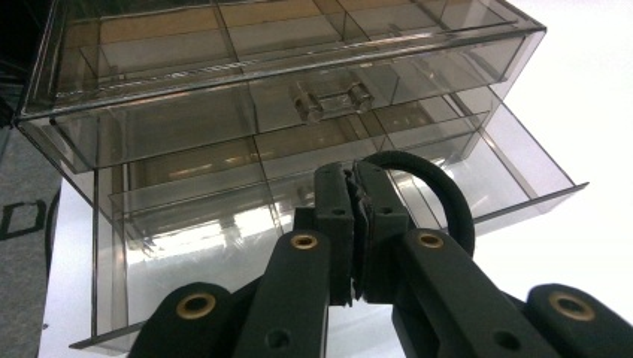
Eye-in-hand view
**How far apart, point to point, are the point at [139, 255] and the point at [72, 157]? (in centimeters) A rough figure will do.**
Approximately 8 cm.

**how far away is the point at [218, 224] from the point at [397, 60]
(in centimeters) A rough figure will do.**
Approximately 14 cm.

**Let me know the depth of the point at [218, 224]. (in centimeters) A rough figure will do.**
Approximately 20 cm.

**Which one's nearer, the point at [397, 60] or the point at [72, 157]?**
The point at [72, 157].

